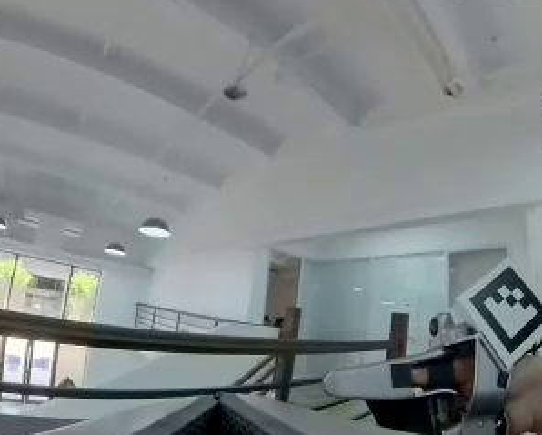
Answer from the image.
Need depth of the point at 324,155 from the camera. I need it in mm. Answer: 3979 mm, roughly.
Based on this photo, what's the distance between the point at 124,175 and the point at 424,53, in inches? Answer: Best guess: 214 in.
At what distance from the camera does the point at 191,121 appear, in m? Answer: The depth is 3.97 m.
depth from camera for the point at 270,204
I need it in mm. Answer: Its depth is about 4455 mm.
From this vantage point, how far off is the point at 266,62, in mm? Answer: 3007 mm or so.
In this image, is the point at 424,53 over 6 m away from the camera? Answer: No
